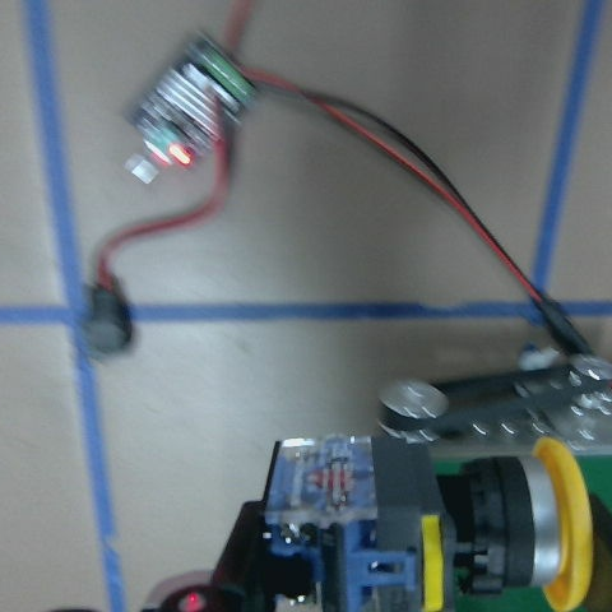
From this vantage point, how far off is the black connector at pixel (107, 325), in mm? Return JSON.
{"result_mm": 288}
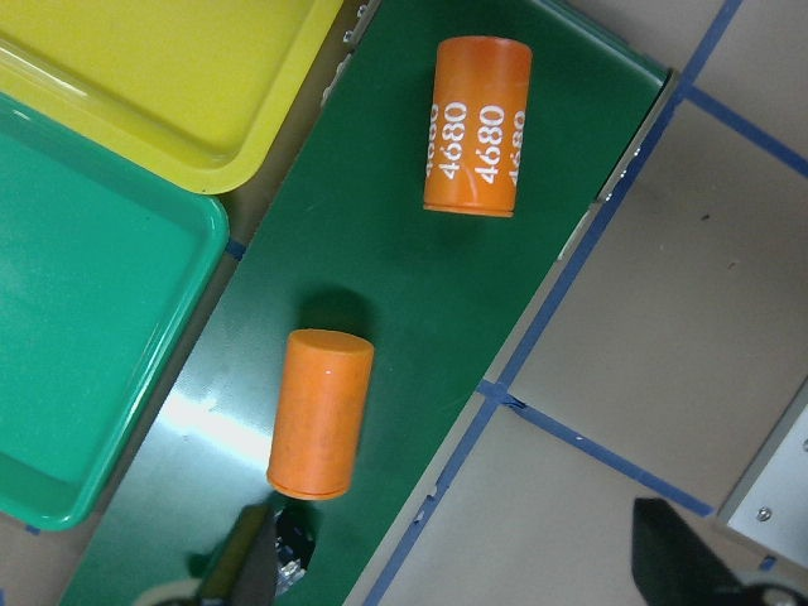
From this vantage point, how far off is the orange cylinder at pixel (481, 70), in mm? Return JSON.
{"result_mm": 268}
